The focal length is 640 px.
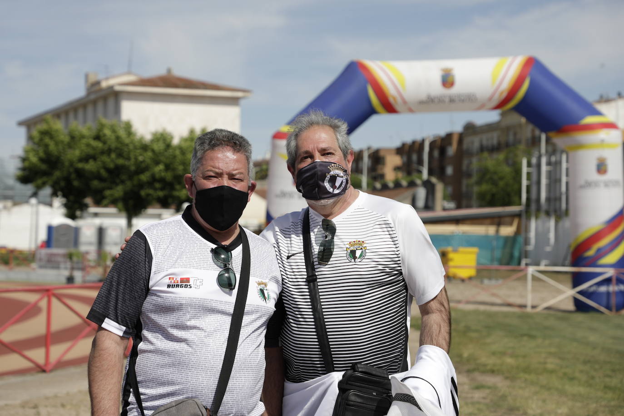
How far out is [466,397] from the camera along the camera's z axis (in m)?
7.33

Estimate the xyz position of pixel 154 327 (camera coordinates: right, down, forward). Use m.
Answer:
(-0.61, 0.46, 2.45)

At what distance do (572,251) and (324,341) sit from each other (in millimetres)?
13464

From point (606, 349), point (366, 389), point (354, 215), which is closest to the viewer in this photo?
point (366, 389)

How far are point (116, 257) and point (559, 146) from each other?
44.6 ft

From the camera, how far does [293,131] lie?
2.93m

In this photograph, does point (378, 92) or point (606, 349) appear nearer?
point (606, 349)

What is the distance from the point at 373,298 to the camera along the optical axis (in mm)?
2703

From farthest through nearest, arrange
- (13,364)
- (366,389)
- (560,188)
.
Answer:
(560,188) → (13,364) → (366,389)

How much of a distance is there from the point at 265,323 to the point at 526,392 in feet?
19.0

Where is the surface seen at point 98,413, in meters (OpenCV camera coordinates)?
(-0.79, 0.76, 2.35)

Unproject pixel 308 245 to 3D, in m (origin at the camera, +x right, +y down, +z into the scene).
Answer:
(-0.02, 0.16, 2.75)

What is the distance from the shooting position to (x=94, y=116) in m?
60.8

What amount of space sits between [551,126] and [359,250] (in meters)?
12.1

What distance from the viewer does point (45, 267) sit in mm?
27625

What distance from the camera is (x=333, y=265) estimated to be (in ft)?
8.86

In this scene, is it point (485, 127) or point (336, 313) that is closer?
point (336, 313)

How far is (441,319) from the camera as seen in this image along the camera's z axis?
2746mm

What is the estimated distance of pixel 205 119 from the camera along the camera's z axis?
5572 centimetres

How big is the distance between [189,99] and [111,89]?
6721 millimetres

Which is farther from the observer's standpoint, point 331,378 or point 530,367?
point 530,367

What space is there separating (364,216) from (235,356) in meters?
0.84

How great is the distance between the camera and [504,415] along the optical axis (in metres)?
6.55
